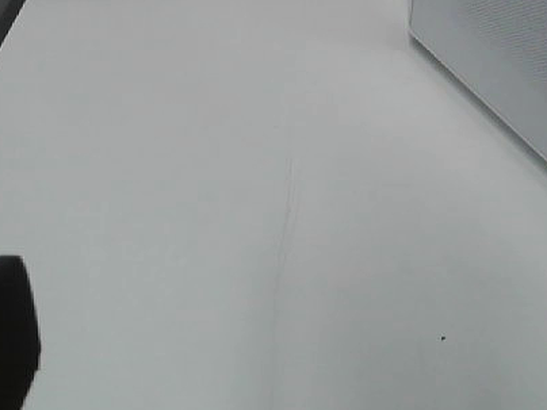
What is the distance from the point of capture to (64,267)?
43.7cm

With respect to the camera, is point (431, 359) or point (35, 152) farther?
point (35, 152)

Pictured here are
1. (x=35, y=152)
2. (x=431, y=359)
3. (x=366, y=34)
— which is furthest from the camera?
(x=366, y=34)

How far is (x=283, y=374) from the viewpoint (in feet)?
1.26

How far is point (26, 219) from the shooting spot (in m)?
0.46

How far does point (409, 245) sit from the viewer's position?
427 mm

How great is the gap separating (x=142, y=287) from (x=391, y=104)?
0.735 ft

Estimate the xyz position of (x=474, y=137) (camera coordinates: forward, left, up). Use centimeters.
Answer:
(47.5, -14.5, 4.9)

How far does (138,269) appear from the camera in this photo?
431mm

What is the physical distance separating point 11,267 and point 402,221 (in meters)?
0.35

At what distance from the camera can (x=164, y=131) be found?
19.63 inches

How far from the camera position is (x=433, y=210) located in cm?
44.1

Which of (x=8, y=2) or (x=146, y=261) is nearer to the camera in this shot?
(x=146, y=261)

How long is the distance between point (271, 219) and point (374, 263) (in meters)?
0.07

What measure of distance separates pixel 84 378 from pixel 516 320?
24.7 centimetres

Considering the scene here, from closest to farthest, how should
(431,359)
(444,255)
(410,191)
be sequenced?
(431,359)
(444,255)
(410,191)

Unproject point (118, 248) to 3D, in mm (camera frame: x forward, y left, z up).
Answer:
(442, 99, -27)

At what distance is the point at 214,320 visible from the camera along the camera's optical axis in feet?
1.33

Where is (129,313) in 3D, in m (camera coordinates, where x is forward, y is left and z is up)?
(0.414, 0.086, -0.064)

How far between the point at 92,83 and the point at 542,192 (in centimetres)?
34.9

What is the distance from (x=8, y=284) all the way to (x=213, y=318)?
0.30m

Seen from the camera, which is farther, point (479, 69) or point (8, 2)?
point (8, 2)

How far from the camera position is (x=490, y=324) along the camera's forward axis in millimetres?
392
